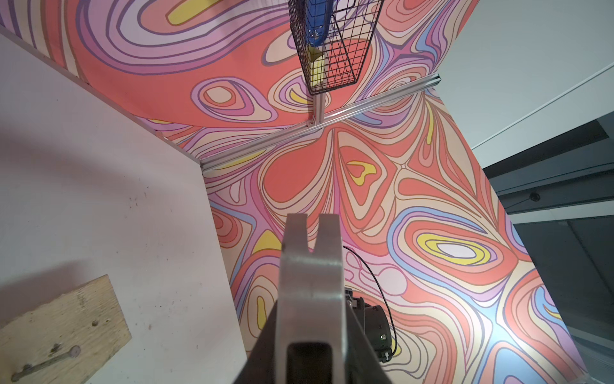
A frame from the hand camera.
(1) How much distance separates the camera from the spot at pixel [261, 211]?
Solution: 30.1 inches
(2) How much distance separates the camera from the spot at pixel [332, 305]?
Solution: 2.4 inches
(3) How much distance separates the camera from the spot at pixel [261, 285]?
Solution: 28.0 inches
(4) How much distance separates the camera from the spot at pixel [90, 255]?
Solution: 11.1 inches
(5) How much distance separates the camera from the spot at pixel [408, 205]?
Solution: 29.4 inches
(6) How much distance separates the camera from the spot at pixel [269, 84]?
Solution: 22.9 inches
